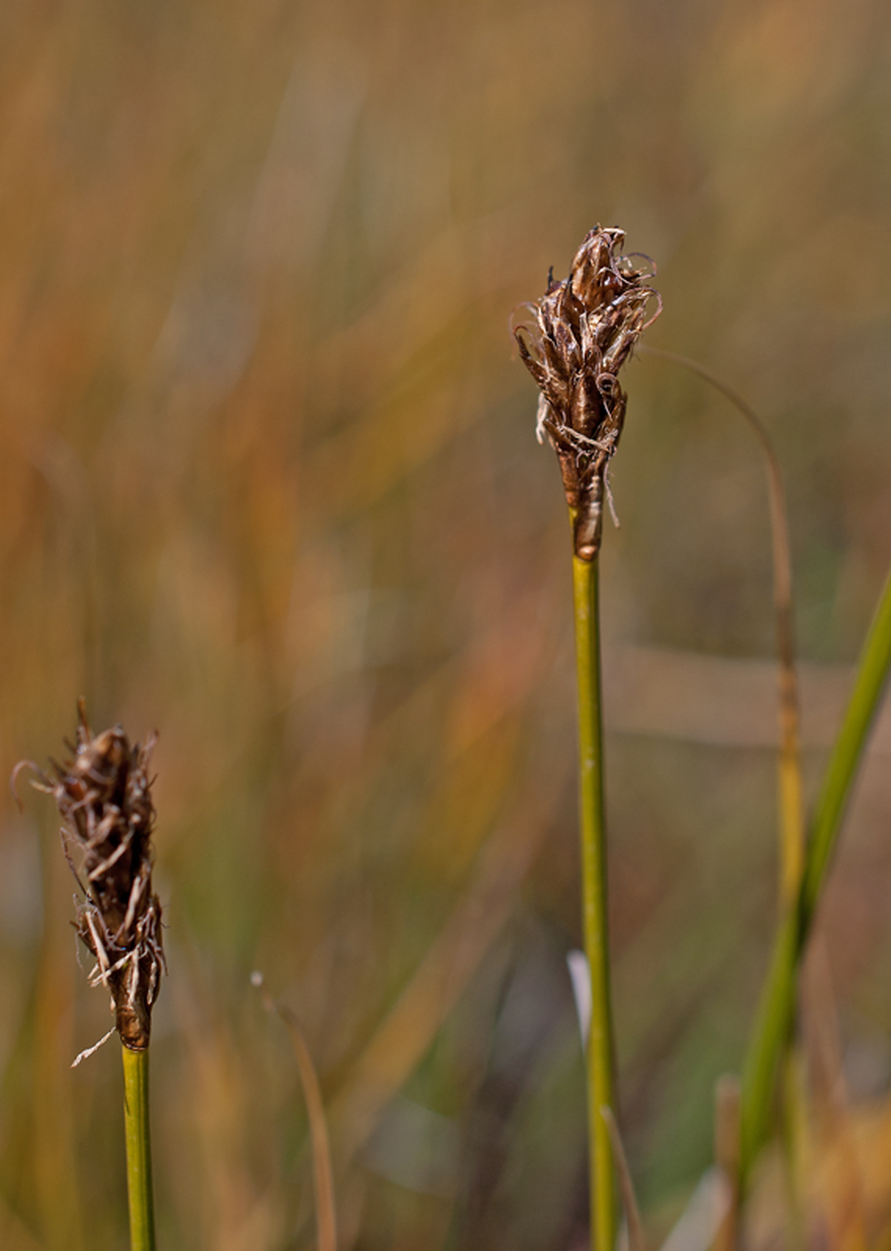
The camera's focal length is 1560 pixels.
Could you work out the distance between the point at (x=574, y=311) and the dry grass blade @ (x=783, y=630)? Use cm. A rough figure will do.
About 3 cm apart.
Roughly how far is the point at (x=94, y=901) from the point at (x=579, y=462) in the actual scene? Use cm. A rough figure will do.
I get 2 cm.
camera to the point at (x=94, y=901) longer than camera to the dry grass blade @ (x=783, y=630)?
nope
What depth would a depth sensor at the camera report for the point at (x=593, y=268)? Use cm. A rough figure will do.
Its depth is about 5 cm.
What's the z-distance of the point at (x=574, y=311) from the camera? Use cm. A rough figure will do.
Close to 5 cm.
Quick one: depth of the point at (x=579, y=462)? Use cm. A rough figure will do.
I'd say 5 cm.
